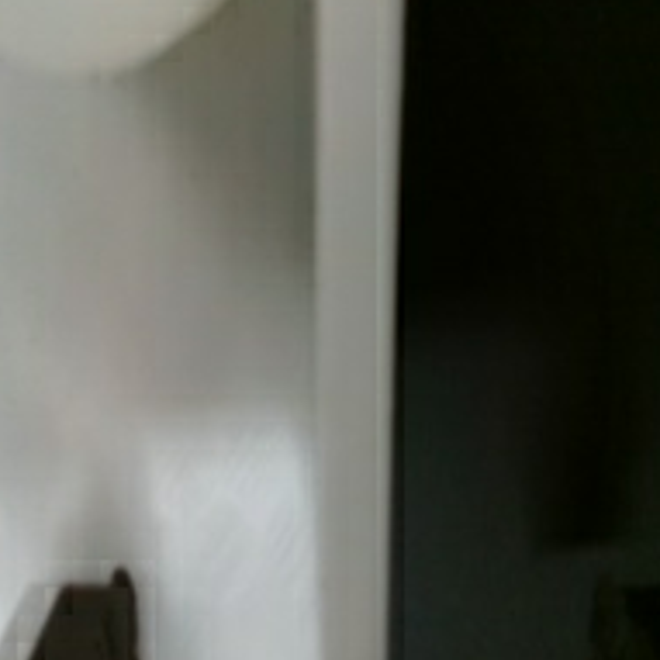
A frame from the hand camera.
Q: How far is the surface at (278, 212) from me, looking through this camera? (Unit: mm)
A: 84 mm
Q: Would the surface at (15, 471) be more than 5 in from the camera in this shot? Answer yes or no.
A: no
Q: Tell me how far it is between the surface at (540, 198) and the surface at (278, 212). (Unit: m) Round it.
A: 0.04 m
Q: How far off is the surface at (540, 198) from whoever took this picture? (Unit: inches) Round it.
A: 3 in
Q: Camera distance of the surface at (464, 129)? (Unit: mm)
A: 84 mm
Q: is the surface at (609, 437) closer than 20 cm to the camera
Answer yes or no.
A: yes
